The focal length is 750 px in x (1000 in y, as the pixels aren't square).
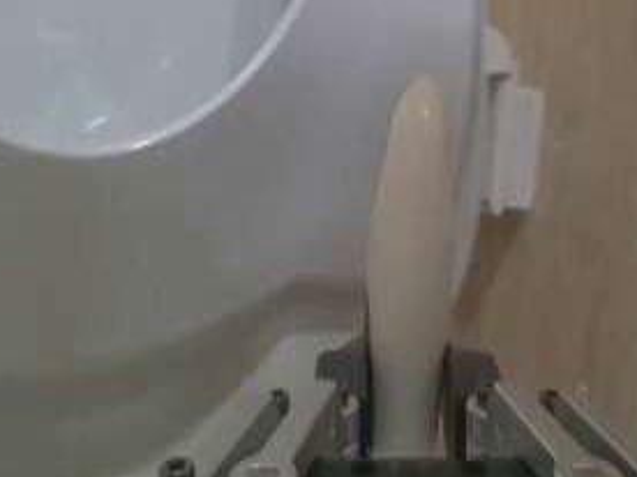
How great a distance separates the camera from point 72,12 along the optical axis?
0.336 m

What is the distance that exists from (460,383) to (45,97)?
22.7 cm

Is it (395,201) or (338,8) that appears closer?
(395,201)

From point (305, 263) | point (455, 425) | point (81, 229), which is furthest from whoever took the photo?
point (305, 263)

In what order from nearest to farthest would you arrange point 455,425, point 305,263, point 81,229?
point 455,425 → point 81,229 → point 305,263

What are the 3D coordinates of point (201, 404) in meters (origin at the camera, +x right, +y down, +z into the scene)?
(-0.052, 0.055, 0.347)

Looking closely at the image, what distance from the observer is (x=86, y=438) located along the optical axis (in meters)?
0.328

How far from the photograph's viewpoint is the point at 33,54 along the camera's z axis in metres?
0.326

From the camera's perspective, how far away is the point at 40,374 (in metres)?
0.308

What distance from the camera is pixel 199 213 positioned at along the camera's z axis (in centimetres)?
30.3

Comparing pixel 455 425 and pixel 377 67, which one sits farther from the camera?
pixel 377 67

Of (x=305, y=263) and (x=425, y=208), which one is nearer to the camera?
(x=425, y=208)

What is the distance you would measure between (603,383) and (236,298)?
49.3 centimetres

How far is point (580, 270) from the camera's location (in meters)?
0.724

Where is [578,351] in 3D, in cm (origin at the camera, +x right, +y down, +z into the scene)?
(25.4, 8.3, 72.6)

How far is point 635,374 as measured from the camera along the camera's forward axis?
0.671m

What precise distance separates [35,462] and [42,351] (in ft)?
0.133

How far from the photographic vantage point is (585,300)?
2.360 ft

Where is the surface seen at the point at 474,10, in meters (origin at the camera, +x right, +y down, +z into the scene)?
(0.076, -0.084, 0.354)

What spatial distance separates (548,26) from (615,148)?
0.108 m

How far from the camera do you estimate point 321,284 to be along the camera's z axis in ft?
1.143

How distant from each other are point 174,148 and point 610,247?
52.2 cm
